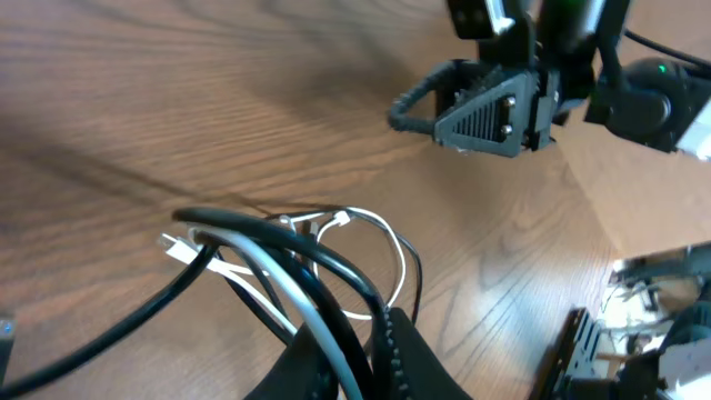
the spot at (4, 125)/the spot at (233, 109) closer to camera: spot at (4, 125)
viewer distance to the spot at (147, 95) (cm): 31.7
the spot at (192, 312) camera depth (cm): 28.1
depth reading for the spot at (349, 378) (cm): 7.3
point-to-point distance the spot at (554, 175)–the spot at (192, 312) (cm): 82.7
